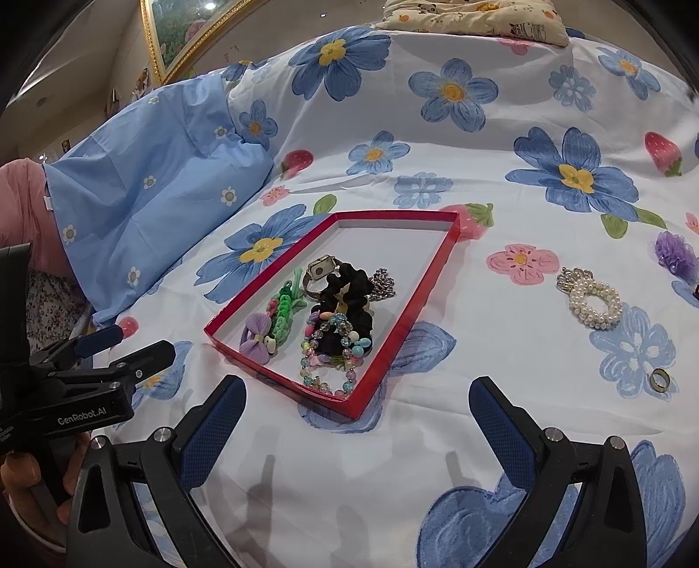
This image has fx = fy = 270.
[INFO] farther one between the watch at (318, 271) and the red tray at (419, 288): the watch
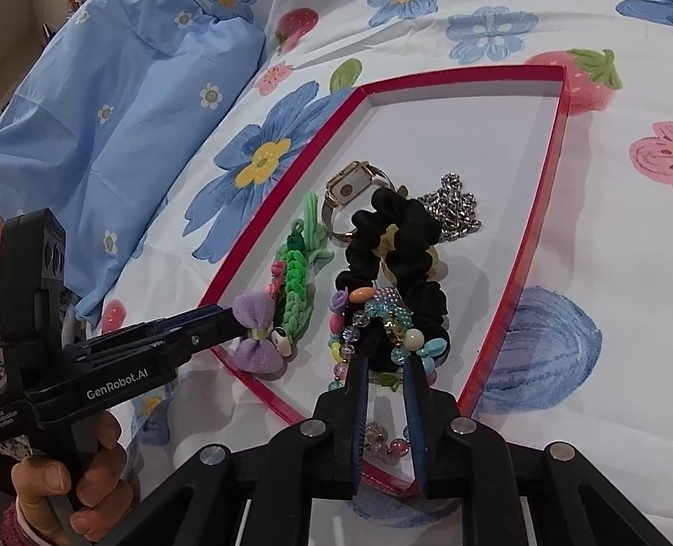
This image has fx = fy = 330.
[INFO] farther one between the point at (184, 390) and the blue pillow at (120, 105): the blue pillow at (120, 105)
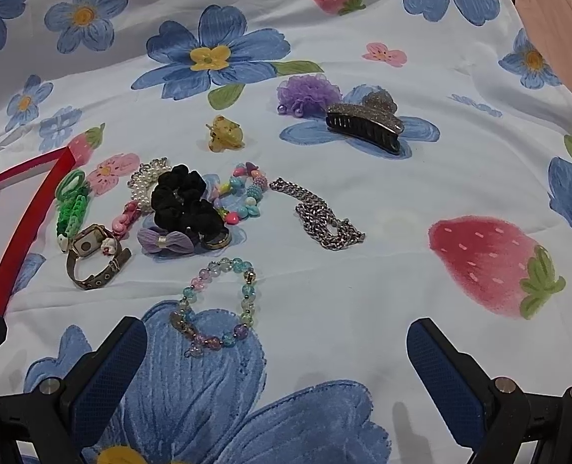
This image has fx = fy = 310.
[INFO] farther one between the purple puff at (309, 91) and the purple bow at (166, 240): the purple puff
